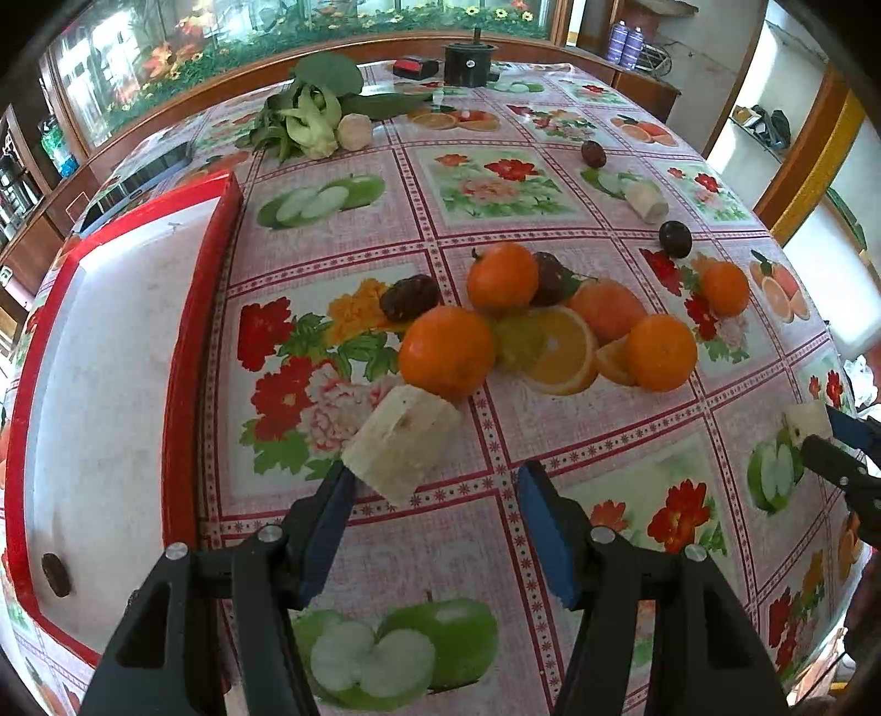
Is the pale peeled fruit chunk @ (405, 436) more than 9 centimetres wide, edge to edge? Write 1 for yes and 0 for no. 0
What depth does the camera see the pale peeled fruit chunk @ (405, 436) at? 103 millimetres
